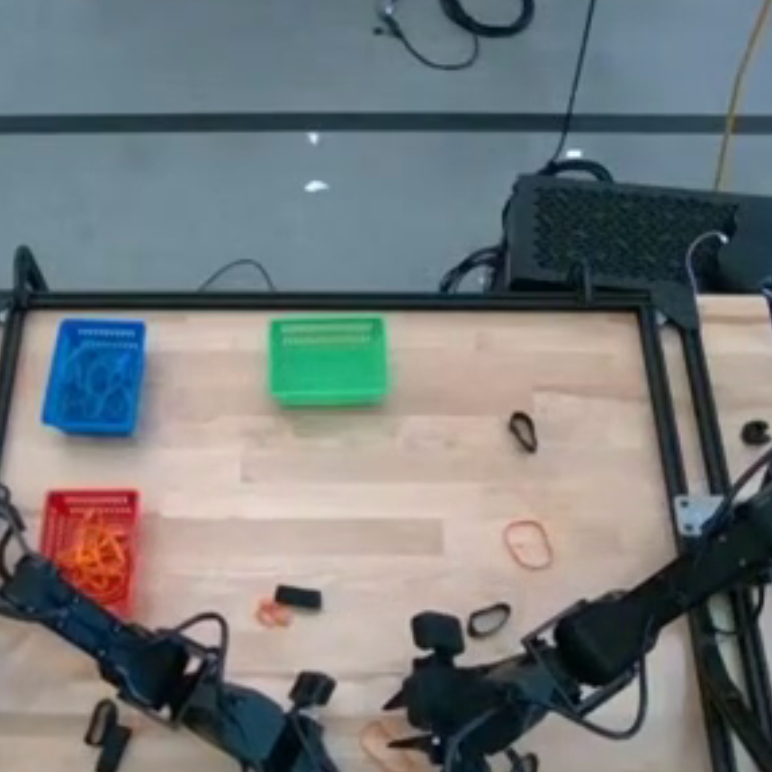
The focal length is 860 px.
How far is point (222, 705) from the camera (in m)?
0.77
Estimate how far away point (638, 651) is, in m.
0.72
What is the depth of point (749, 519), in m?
0.66
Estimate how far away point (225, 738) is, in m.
0.77
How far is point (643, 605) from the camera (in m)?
0.71
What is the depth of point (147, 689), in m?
0.80
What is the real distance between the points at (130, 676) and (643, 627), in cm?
45.3
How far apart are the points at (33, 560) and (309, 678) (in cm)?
35.0
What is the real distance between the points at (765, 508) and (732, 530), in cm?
2.9
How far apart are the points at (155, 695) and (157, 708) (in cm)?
1.5
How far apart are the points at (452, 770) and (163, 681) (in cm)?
28.2
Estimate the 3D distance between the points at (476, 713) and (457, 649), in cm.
15.2
